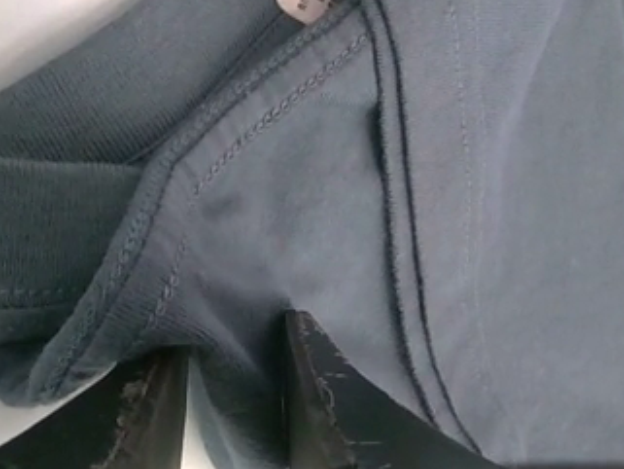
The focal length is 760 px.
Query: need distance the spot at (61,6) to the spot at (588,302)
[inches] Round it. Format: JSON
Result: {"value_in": 7}
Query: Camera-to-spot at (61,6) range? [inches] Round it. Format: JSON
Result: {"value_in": 5}
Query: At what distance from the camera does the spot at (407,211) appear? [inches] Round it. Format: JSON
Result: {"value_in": 7}
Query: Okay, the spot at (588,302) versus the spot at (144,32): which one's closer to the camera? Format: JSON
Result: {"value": "spot at (144,32)"}
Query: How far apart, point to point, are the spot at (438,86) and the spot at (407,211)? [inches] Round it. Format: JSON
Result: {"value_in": 1}
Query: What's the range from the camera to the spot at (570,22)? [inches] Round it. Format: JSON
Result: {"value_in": 8}
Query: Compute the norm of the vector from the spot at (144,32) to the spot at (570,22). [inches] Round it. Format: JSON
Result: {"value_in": 5}
